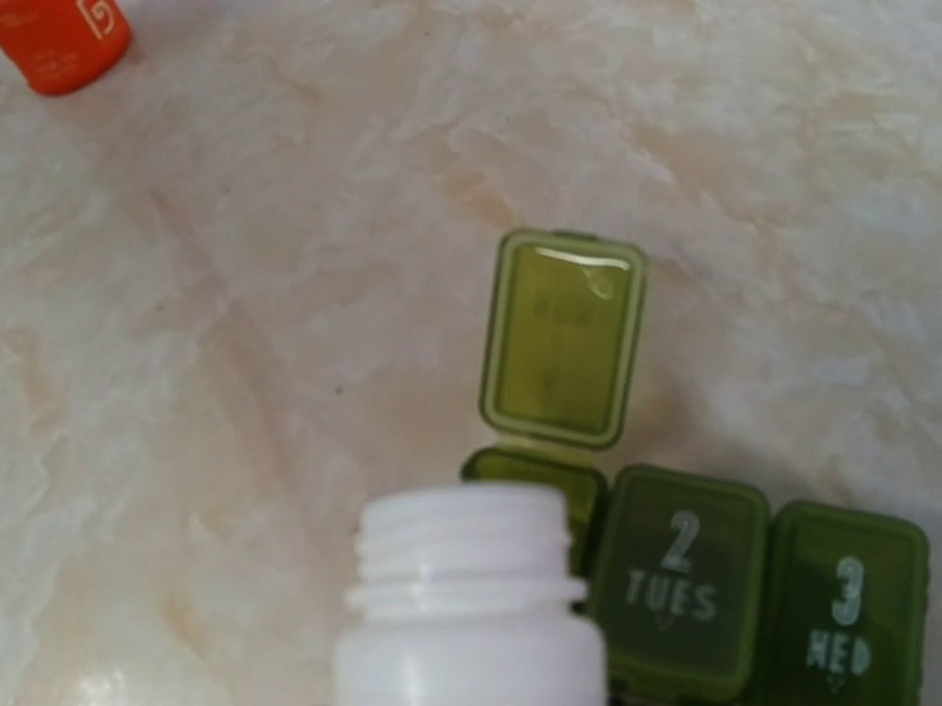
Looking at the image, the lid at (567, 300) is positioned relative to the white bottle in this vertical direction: up.
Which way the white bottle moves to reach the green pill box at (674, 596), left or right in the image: right.
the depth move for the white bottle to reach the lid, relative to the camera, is farther
